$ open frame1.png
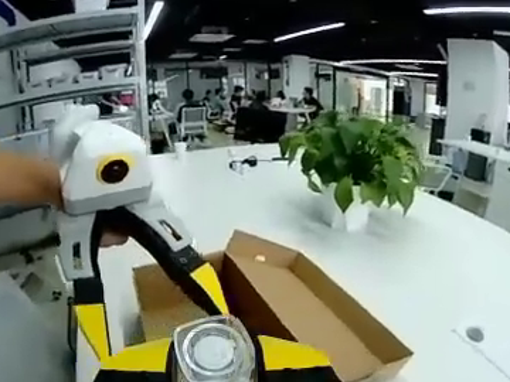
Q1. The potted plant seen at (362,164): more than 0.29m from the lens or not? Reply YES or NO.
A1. YES

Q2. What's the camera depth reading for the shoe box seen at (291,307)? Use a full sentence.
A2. The photo places the shoe box seen at (291,307) at a depth of 0.38m.

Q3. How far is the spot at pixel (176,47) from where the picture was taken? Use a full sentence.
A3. The camera sees the spot at pixel (176,47) at a depth of 5.59m.

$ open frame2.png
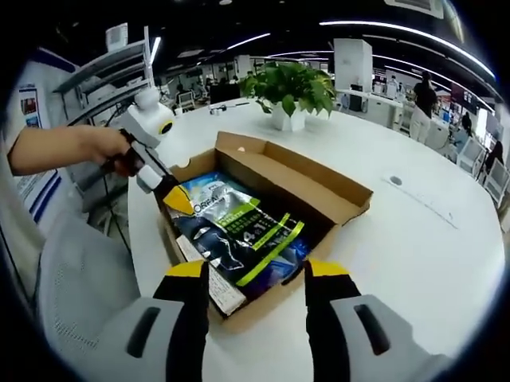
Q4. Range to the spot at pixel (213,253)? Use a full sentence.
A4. The distance between the camera and the spot at pixel (213,253) comes out to 0.17m.

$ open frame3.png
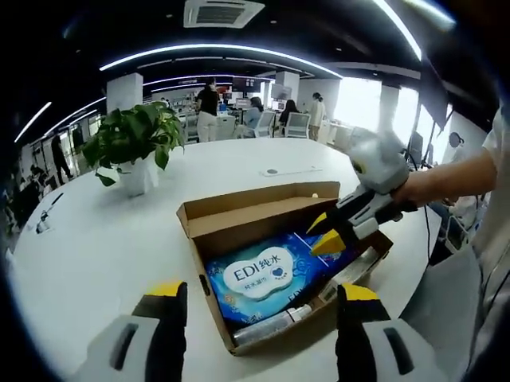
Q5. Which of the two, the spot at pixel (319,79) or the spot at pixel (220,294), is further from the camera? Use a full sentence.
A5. When the spot at pixel (319,79) and the spot at pixel (220,294) are compared by camera distance, the farther is the spot at pixel (319,79).

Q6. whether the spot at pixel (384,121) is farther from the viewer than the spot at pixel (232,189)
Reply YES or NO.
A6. YES

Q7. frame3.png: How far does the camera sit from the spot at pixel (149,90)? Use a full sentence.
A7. Seen from the camera, the spot at pixel (149,90) lies at a depth of 3.93m.

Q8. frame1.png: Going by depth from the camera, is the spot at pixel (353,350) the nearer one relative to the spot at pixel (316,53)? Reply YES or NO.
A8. YES

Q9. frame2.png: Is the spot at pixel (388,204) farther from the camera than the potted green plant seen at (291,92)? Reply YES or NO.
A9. NO

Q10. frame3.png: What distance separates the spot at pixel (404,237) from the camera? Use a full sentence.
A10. The spot at pixel (404,237) has a depth from the camera of 0.36m.

